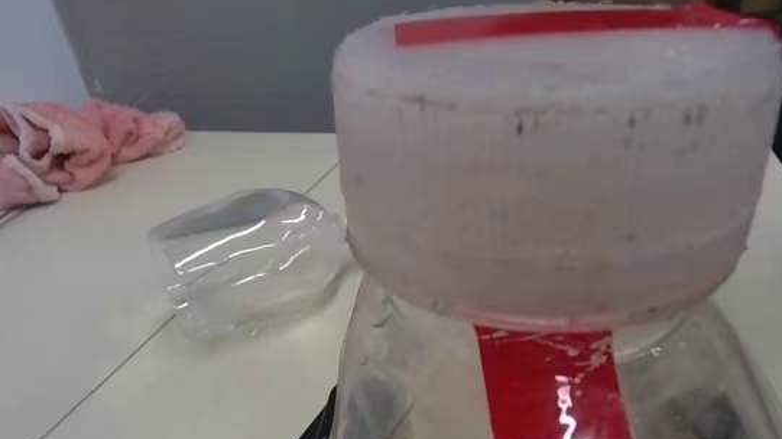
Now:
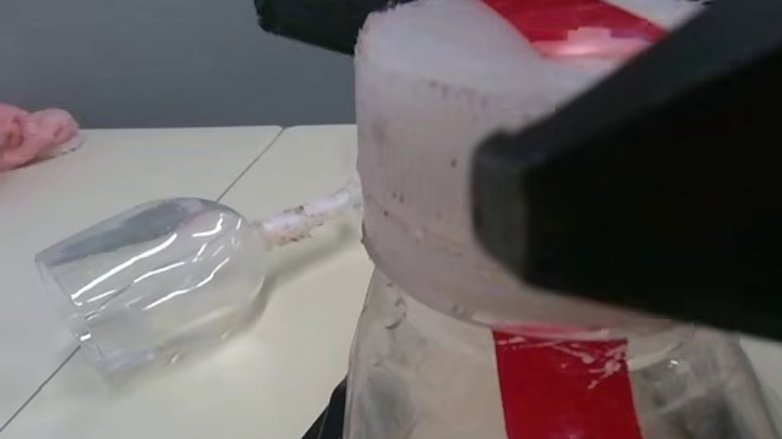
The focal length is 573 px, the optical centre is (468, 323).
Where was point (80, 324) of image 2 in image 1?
[179, 293]
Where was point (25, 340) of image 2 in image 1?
[130, 306]
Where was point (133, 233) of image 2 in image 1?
[230, 216]
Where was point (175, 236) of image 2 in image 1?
[264, 221]
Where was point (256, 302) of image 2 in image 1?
[329, 288]
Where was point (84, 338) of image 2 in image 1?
[181, 306]
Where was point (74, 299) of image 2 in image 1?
[177, 268]
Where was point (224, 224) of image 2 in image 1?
[307, 214]
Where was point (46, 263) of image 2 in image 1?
[157, 237]
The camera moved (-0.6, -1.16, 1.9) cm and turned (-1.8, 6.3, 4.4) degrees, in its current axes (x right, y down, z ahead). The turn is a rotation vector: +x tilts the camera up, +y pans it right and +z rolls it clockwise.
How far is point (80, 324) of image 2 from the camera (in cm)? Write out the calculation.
Same point in image 1: (179, 293)
Lens distortion: too large to triangulate
Depth ≈ 23.8 cm
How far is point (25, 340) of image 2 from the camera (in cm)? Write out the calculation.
Same point in image 1: (130, 306)
Lens distortion: too large to triangulate
Depth ≈ 28.7 cm
